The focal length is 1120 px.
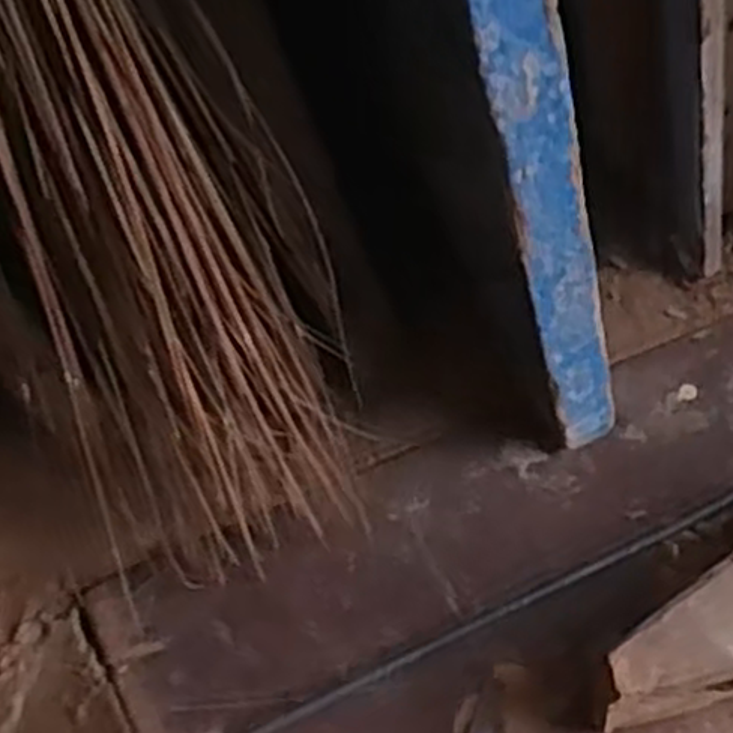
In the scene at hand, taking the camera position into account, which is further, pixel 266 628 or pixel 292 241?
pixel 266 628

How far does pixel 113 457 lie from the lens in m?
0.539

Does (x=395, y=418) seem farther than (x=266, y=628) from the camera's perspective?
Yes

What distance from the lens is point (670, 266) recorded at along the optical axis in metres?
0.746

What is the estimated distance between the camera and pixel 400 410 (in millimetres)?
682

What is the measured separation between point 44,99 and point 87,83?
0.015 meters

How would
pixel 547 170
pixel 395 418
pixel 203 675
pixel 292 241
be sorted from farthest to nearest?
pixel 395 418 → pixel 203 675 → pixel 292 241 → pixel 547 170

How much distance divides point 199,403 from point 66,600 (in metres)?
0.178

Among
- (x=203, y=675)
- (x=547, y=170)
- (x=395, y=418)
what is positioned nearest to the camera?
(x=547, y=170)

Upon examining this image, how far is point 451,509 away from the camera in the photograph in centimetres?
64.3

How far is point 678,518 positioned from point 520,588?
100 mm

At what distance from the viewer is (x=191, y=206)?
0.468 meters

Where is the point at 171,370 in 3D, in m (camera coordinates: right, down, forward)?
(-0.082, 0.003, 0.505)

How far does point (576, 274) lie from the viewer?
1.700ft

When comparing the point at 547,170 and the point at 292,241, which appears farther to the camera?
the point at 292,241

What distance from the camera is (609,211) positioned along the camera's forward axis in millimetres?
745

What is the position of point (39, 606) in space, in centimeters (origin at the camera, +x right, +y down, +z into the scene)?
(-17.7, 13.3, 63.5)

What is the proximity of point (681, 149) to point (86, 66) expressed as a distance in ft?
1.220

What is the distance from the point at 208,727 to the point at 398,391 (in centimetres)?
22.2

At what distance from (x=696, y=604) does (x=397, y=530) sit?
184mm

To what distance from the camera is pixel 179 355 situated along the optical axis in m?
0.500

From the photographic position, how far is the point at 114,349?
1.606 feet

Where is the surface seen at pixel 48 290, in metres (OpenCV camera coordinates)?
(-0.119, -0.027, 0.461)
